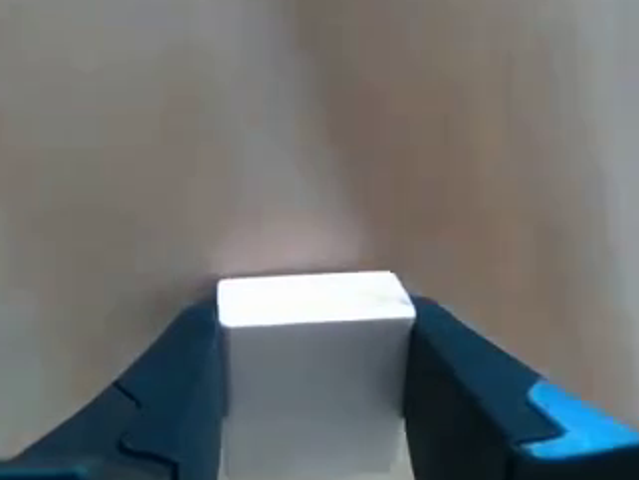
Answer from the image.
depth from camera for point [235, 68]
94 mm
What distance separates point [68, 391] from the camera?
106 mm
What's the range from the camera to point [399, 283]?
106 mm
How much is the distance from point [68, 391] to point [235, 68]?
61 mm
Quick one: depth of point [301, 243]?
108 mm
